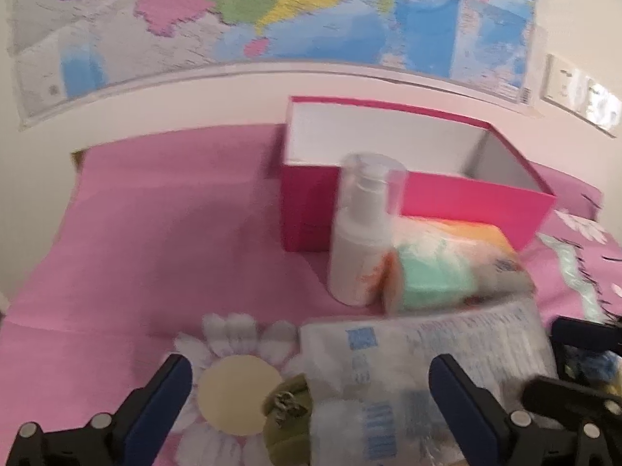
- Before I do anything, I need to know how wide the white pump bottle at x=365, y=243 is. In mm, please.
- 44 millimeters
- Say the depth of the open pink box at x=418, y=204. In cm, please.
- 23.3 centimeters
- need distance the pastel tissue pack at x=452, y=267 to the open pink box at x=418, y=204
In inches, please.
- 2.6 inches
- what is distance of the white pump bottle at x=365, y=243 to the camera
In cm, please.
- 19.4 centimeters
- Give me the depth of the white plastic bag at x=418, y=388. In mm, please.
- 116 millimeters
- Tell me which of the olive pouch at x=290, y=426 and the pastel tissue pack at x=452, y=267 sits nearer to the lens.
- The olive pouch
